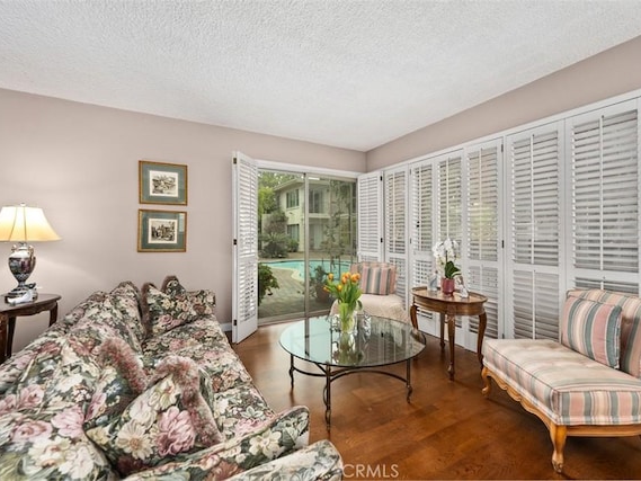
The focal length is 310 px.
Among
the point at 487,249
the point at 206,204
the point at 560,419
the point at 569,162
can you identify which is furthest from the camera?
the point at 206,204

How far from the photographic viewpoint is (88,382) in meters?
1.10

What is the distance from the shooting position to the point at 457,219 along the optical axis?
3339 mm

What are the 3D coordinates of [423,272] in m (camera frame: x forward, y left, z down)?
(3.83, -1.30, 0.40)

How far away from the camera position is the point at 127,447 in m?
0.86

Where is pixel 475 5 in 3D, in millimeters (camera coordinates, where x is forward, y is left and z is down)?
(1811, -941, -1421)

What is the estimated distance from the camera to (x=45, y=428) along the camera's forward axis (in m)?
0.80

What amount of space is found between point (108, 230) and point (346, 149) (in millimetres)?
3286

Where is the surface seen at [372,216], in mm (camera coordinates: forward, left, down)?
(4606, -791, -359)

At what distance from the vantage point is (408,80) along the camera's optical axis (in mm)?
2693

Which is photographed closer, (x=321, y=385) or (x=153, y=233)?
(x=321, y=385)

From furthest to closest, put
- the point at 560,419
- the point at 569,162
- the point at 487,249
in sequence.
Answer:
1. the point at 487,249
2. the point at 569,162
3. the point at 560,419

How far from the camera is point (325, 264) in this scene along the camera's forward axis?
15.6ft

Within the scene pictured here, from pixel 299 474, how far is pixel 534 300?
2678 mm

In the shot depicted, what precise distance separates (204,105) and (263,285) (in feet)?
7.78

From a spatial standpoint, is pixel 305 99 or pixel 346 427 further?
pixel 305 99

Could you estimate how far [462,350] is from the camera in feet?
10.6

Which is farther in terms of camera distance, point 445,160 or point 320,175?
point 320,175

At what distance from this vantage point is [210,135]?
12.5ft

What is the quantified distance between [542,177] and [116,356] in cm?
313

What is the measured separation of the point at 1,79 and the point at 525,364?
4.69 meters

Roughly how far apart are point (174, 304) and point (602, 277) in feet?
11.3

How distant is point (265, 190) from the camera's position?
4.37 m
